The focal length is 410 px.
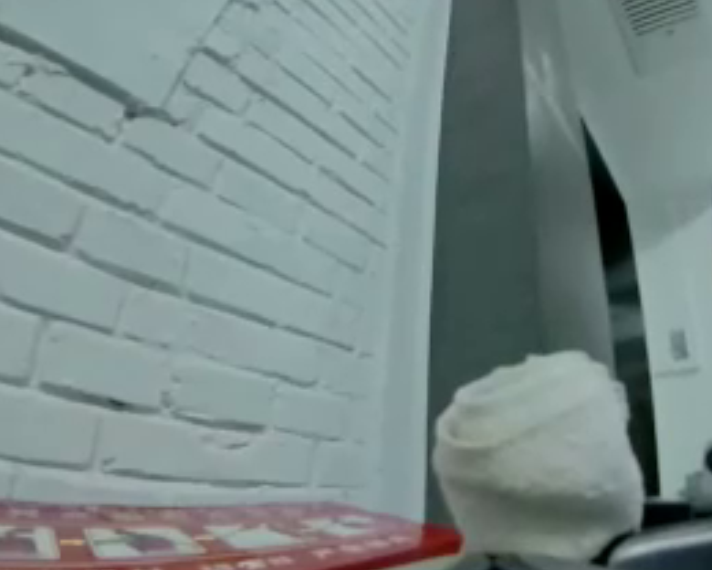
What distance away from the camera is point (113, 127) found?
16.74 inches

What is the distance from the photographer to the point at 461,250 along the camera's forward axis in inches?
26.26

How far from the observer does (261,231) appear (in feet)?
1.727

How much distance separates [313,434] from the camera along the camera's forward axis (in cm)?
49.8

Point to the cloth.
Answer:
(538, 450)

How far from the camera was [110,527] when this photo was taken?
22.8 cm

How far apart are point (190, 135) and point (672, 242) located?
10.419 ft

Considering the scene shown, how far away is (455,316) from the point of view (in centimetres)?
62.3

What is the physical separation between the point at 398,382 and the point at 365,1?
2.483ft

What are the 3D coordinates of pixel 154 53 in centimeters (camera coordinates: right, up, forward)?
(-24.2, 27.0, 46.9)

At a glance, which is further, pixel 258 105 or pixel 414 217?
pixel 414 217

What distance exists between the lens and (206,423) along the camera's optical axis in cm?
41.6

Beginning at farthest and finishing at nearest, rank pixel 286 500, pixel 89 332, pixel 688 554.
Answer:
1. pixel 286 500
2. pixel 89 332
3. pixel 688 554

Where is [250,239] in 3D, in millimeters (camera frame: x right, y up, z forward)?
(-126, 55, 514)

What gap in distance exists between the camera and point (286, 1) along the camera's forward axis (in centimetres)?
63.4

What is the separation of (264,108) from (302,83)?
0.318 feet

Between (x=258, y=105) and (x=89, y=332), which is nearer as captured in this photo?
(x=89, y=332)

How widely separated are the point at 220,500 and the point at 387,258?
1.406ft
